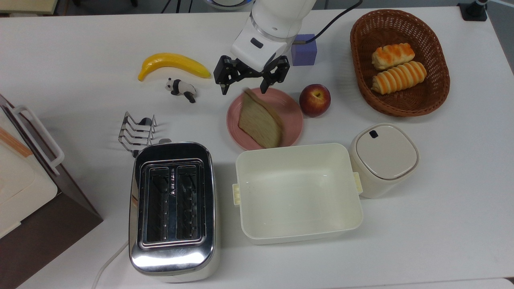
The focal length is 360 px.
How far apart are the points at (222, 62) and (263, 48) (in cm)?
12.7
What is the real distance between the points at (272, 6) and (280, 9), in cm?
1.2
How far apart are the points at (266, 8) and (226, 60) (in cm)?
15.3
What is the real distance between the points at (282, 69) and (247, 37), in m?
0.162
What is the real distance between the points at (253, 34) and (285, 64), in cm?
14.8
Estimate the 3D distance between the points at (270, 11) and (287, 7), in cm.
3.2
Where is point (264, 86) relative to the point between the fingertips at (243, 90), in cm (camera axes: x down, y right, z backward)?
-0.9, 4.6, 0.2
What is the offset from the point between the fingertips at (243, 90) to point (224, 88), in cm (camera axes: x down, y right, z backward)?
0.2, -3.7, 3.5
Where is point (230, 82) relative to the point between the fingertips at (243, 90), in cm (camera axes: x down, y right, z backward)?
-0.7, -2.3, 6.0
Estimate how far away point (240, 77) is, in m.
0.710
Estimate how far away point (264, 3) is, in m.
0.551
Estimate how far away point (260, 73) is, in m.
0.711
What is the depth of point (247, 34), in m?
0.586
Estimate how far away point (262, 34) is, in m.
0.588
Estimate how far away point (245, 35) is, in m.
0.585
